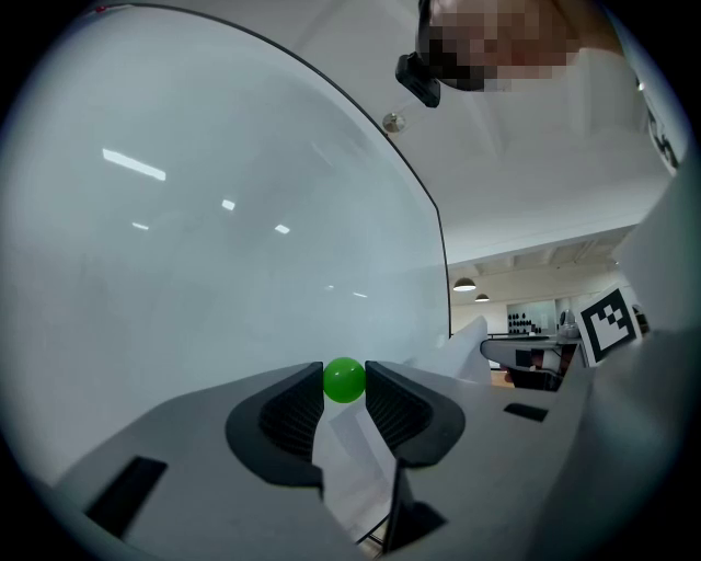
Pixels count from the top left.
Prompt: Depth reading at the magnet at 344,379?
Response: about 100 mm

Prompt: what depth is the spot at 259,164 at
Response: about 105 mm

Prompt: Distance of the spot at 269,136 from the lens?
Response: about 112 mm

